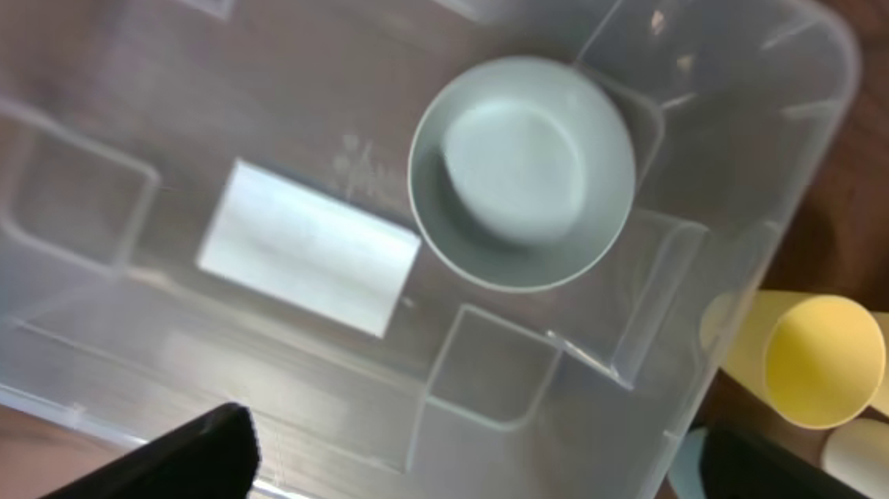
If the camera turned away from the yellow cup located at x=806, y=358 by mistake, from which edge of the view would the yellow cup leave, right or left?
right

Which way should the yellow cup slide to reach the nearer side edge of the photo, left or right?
right

